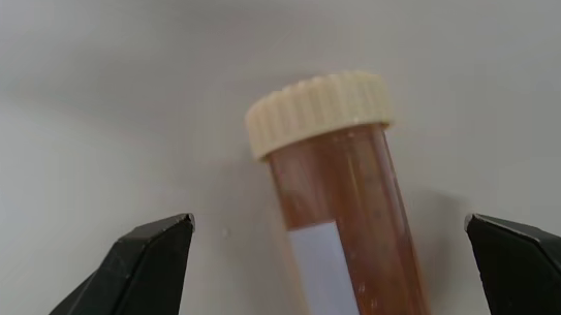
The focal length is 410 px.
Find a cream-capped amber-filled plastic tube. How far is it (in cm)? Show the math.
Location: (315, 129)
Opposite edges: (302, 279), (414, 254)
Apparent size = sqrt((414 - 302)^2 + (279 - 254)^2) = 115 px
True size: about 2.6 cm
Depth = focal length * true size / apparent size = 410 * 2.6 / 115 = 9.3 cm
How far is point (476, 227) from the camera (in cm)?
10.0
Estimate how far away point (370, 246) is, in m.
0.09
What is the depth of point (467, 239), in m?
0.11
